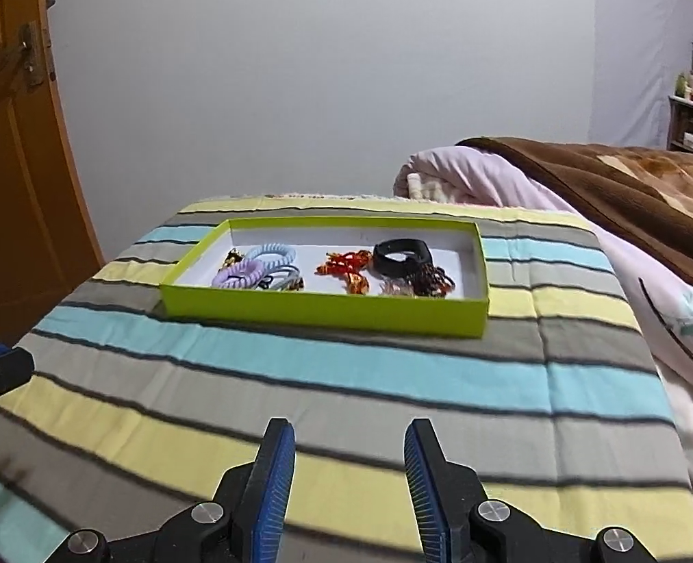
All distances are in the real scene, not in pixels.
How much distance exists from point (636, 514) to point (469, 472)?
0.170 meters

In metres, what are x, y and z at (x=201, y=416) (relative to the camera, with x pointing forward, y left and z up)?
(0.260, 0.098, -0.089)

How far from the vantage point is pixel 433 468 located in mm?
91

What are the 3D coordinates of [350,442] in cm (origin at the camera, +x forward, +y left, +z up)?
(23.6, -0.2, -9.5)

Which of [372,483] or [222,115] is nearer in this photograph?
[372,483]

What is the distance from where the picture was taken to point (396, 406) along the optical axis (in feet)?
0.848

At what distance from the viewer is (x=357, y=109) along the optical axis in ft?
4.573

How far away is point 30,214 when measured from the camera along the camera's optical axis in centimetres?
93.9

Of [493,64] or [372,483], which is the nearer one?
[372,483]

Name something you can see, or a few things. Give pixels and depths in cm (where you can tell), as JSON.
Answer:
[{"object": "lime-green tray", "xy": [322, 316], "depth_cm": 32.7}, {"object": "dark beaded bracelet", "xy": [429, 281]}]

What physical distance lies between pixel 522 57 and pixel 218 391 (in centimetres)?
171.1

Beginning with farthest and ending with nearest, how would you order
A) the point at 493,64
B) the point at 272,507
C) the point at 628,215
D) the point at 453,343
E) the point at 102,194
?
1. the point at 493,64
2. the point at 102,194
3. the point at 628,215
4. the point at 453,343
5. the point at 272,507

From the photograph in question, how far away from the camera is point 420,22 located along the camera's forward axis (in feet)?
4.196

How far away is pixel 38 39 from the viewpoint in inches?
28.08

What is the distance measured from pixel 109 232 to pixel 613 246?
1509 mm

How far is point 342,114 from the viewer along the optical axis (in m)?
1.389

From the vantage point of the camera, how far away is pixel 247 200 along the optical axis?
2.034 feet

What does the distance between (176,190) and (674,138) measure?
98.98 inches
